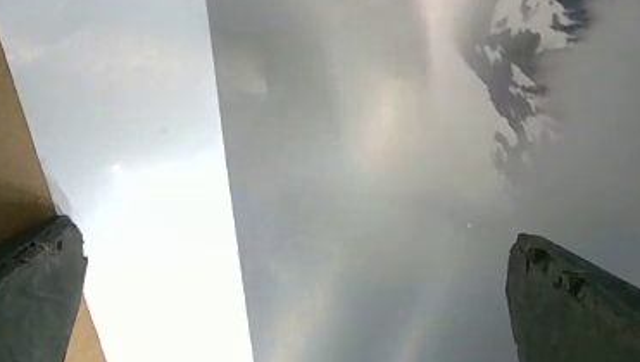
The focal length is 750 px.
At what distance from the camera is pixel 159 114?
152 mm

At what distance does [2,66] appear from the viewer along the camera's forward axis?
0.12 metres

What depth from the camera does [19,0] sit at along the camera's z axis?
0.375 ft

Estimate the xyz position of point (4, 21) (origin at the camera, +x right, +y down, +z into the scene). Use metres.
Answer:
(-0.049, -0.025, 0.114)

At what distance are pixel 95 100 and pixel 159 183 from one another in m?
0.03

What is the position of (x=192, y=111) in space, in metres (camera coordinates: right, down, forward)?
(-0.027, -0.015, 0.158)

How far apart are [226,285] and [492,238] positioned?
9.2 cm

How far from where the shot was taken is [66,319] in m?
0.15

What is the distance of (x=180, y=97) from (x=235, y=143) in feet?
0.08

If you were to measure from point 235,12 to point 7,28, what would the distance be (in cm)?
4.9

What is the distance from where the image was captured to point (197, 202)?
0.17 meters

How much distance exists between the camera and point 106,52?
133 mm

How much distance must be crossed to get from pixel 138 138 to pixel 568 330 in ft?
0.29

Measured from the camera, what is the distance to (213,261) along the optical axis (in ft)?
0.63

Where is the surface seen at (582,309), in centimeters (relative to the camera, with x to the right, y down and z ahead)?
(3.8, 1.8, 10.8)

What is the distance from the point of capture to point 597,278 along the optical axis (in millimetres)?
113

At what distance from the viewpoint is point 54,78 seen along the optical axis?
0.13 metres
